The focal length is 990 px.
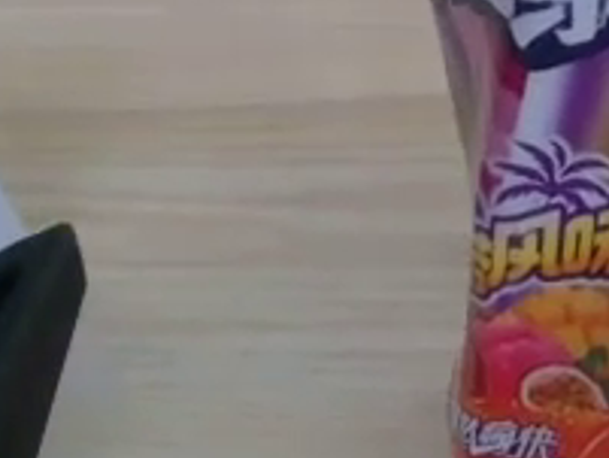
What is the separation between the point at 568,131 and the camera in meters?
0.106

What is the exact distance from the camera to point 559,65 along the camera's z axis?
100 mm

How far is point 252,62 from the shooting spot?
0.273 metres

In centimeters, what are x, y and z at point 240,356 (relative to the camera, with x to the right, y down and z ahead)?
(-1.2, 2.6, 20.4)

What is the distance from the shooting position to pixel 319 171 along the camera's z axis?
9.28 inches

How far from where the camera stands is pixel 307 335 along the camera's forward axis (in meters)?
0.204

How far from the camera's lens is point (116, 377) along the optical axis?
208 mm

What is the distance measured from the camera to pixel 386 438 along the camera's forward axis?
186 mm

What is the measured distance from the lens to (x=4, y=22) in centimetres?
31.5

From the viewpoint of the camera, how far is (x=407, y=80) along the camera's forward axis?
0.254 m

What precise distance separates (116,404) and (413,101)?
10.4 centimetres

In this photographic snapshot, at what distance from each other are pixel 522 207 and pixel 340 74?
0.151 m

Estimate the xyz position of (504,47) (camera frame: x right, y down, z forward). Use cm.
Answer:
(2.1, -1.9, 10.1)

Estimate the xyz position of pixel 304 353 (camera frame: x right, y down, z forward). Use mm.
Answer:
(1, 25, 201)
